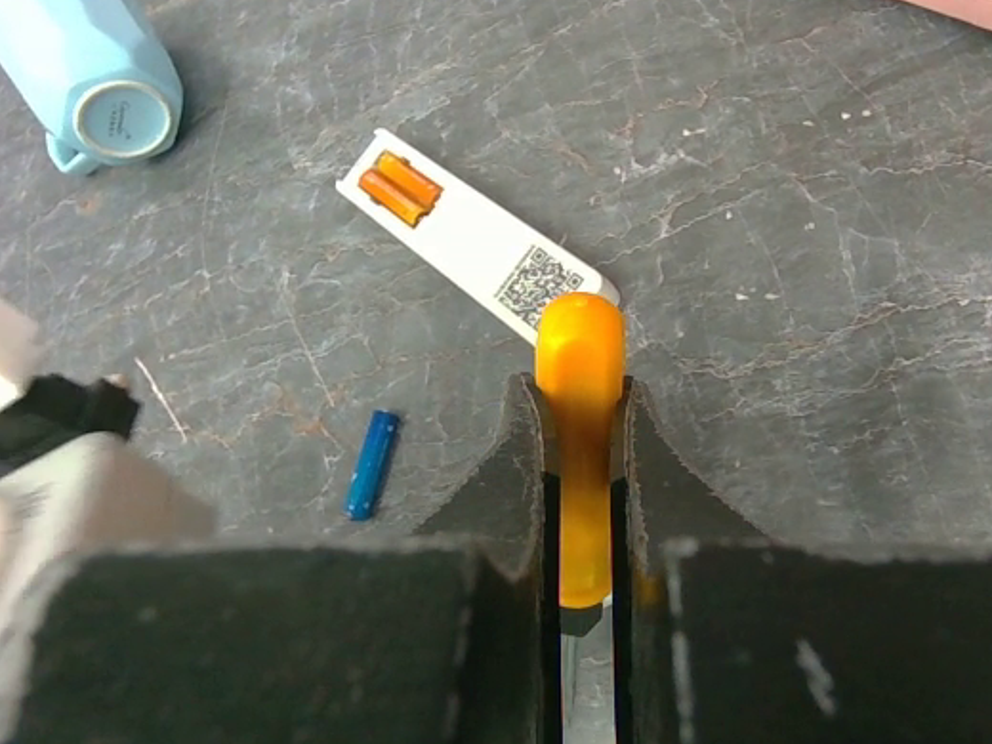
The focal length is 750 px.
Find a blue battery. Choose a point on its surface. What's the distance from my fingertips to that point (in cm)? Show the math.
Where the fingertips would meet: at (588, 399), depth: about 14.9 cm
Blue battery: at (384, 422), depth: about 30.0 cm
Forward = object depth - fingertip depth = 30.0 - 14.9 = 15.1 cm
Right of the fingertips: about -8.4 cm
Down from the fingertips: about 2.8 cm
Total distance = sqrt(forward^2 + right^2 + down^2) = sqrt(15.1^2 + (-8.4)^2 + 2.8^2) = 17.5 cm
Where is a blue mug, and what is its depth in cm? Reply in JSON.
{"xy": [79, 48], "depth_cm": 38.4}
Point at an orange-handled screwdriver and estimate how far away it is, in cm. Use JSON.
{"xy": [578, 346], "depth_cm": 12.5}
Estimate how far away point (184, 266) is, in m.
0.397
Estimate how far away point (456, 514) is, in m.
0.088
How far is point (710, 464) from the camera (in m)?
0.247
